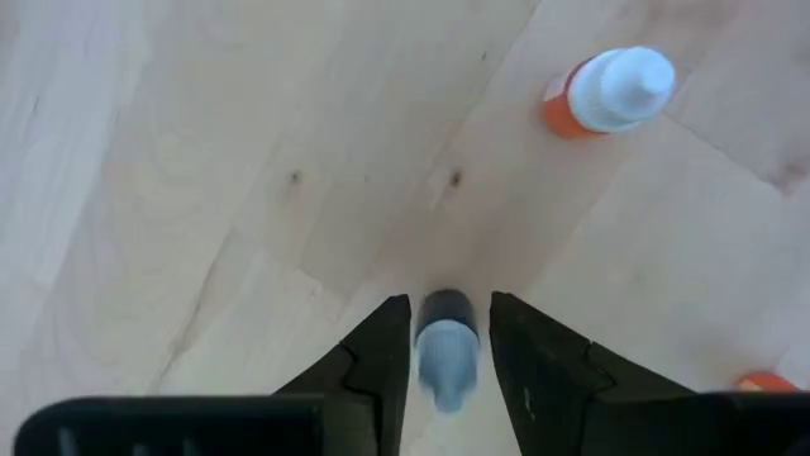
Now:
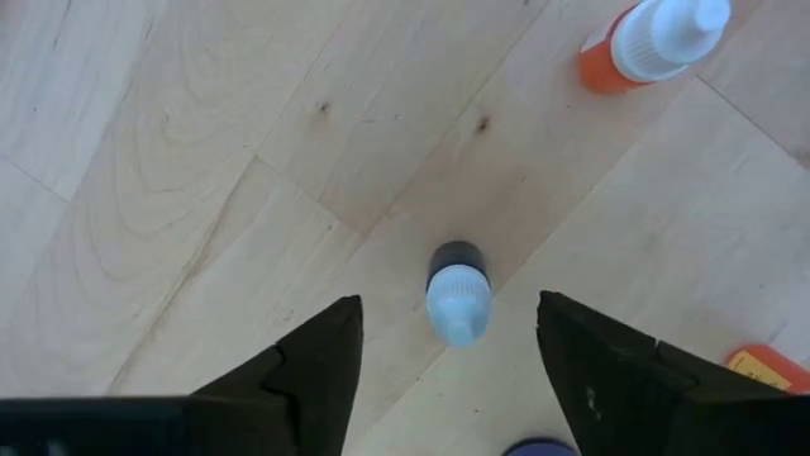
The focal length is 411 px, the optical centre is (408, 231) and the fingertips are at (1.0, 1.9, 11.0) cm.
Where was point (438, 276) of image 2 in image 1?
[424, 333]
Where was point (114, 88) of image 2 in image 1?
[87, 175]
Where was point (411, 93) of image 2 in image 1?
[380, 153]
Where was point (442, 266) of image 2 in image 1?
[428, 322]
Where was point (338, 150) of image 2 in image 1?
[313, 216]
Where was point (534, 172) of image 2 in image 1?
[512, 219]
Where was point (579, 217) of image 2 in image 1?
[563, 258]
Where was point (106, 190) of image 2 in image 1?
[87, 273]
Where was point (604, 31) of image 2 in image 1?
[560, 84]
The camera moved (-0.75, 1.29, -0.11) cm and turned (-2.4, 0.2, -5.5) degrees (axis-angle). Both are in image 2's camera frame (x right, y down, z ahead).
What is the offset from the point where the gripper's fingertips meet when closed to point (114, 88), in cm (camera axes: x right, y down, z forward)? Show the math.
Match in image 1: (87, 175)
Lens distortion: small
With the camera's turn undone = (87, 175) rotated by (2.4, -0.2, 5.5) degrees = (90, 126)
Parallax in y = 126 − 88 = 38 px
Pixels from centre = 126 − 231 = -105 px
Depth = (focal length × move down − pixels from centre × move ahead) / parallax = (411 × 1.29 − (-105) × (-0.11)) / 38 = (530.19 − 11.55) / 38 = 518.64 / 38 = 13.6 cm
Right of the camera ≈ -9.9 cm
Down from the camera ≈ -4.8 cm
Offset = (right, down, depth) − fingertips = (-9.9, -4.8, 13.6) − (1.0, 1.9, 11.0) = (-10.9, -6.7, 2.6) cm
Between the fingers? no
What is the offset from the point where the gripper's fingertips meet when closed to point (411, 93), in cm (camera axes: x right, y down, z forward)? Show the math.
Match in image 1: (380, 153)
Lens distortion: small
With the camera's turn undone = (380, 153) rotated by (2.4, -0.2, 5.5) degrees = (387, 133)
Parallax in y = 133 − 93 = 40 px
Pixels from centre = 133 − 231 = -98 px
Depth = (focal length × move down − pixels from centre × move ahead) / parallax = (411 × 1.29 − (-98) × (-0.11)) / 40 = (530.19 − 10.78) / 40 = 519.41 / 40 = 13.0 cm
Right of the camera = (x − centre x) × depth / focal length = (411 − 408) × 13.0 / 411 = 0.1 cm
Down from the camera = (y − centre y) × depth / focal length = (93 − 231) × 13.0 / 411 = -4.4 cm
Offset = (right, down, depth) − fingertips = (0.1, -4.4, 13.0) − (1.0, 1.9, 11.0) = (-0.9, -6.3, 2.0) cm
Between the fingers? no
